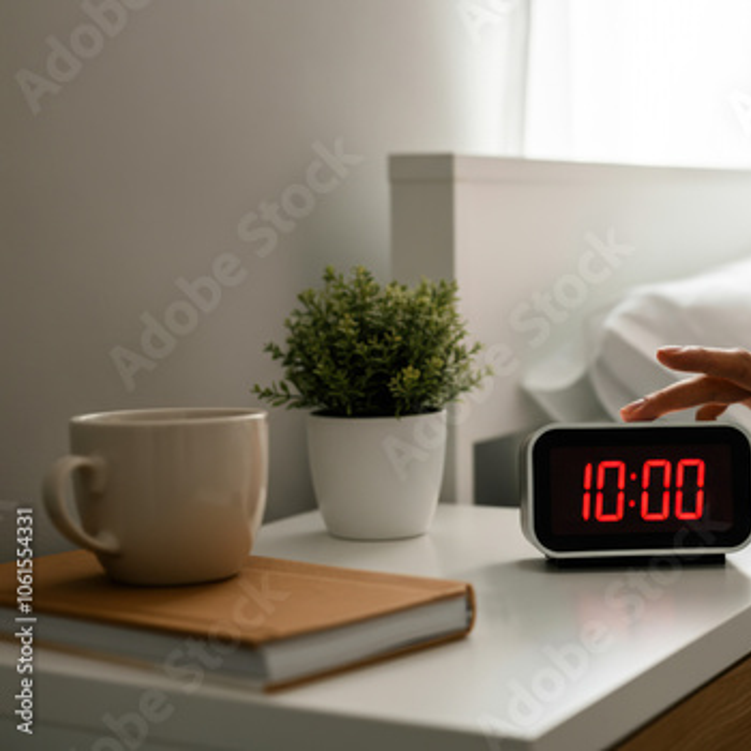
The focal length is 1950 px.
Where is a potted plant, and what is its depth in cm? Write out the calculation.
Location: (374, 395)
Edges: (365, 269), (376, 537)
Span in pixels = √((376 - 365)² + (537 - 269)²) = 268 px
Physical span ≈ 18.4 cm
Distance = focal length × physical span / span in pixels = 1950 × 18.4 / 268 = 133.9 cm
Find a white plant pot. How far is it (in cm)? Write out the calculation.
Location: (376, 473)
Edges: (314, 477), (443, 468)
Span in pixels = √((443 - 314)² + (477 - 468)²) = 129 px
Physical span ≈ 8.9 cm
Distance = focal length × physical span / span in pixels = 1950 × 8.9 / 129 = 134.5 cm
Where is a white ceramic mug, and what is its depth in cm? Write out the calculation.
Location: (164, 492)
Edges: (46, 501), (267, 483)
Span in pixels = √((267 - 46)² + (501 - 483)²) = 222 px
Physical span ≈ 12.5 cm
Distance = focal length × physical span / span in pixels = 1950 × 12.5 / 222 = 109.8 cm
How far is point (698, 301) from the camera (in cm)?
168.5
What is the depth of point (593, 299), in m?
1.799
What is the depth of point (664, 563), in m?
1.232
